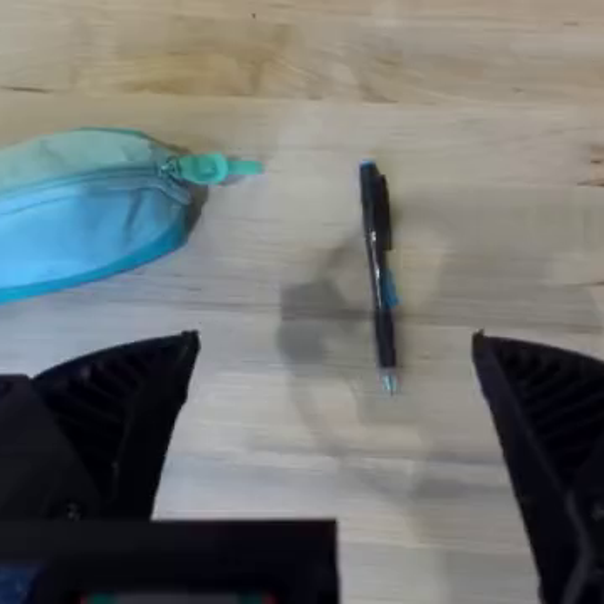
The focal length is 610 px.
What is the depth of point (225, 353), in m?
0.401
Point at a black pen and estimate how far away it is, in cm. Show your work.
Location: (376, 275)
Endpoints: (371, 161), (391, 391)
Size in pixels = √((391 − 371)² + (391 − 161)²) = 231 px
True size ≈ 14.6 cm
Distance from the camera = focal length × true size / size in pixels = 610 × 14.6 / 231 = 38.6 cm
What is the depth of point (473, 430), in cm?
39.4
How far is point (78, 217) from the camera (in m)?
0.320
